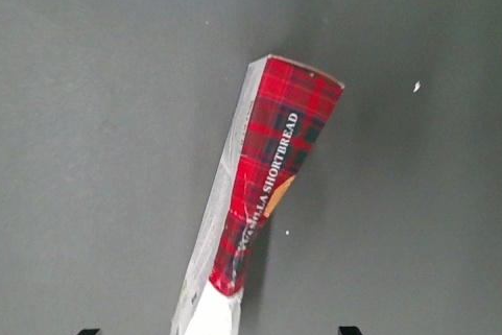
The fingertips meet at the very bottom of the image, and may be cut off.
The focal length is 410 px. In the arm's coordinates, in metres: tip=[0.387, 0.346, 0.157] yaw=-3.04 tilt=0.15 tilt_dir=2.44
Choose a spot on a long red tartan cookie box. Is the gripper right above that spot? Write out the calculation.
Long red tartan cookie box: pixel (287, 101)
Where the gripper would land: (212, 269)
Error right in the picture ≈ 0.037 m
Error up in the picture ≈ 0.088 m
Picture right, in the arm's axes = (cos(yaw), sin(yaw)) = (cos(-3.04), sin(-3.04)) = (-0.995, -0.101)
Picture up, in the arm's axes = (-sin(yaw), cos(yaw)) = (0.101, -0.995)
Move = error right * picture right + error up * picture up = 0.037 * (-0.995, -0.101) + 0.088 * (0.101, -0.995) = (-0.028, -0.091) m
New position = tip + move = (0.387, 0.346) + (-0.028, -0.091) = (0.359, 0.255) m
Length of the move = sqrt((-0.028)^2 + (-0.091)^2) = 0.095 m
Lined up (within 0.02 m)? 0.095 >= 0.02, so no
